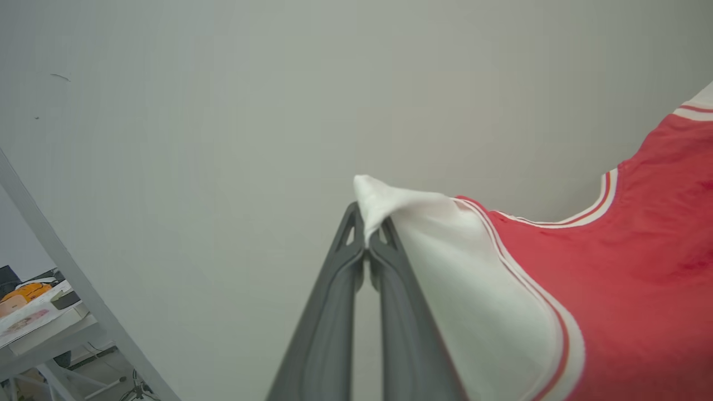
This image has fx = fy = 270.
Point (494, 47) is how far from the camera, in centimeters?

Around 40.2 cm.

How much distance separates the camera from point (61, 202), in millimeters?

Around 359 mm.

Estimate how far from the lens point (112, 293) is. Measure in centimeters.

Around 32.3 cm.

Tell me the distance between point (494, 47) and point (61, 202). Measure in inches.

Around 26.1 in.

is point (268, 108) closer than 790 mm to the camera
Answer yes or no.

Yes.

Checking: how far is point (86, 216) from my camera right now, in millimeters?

Around 357 mm.

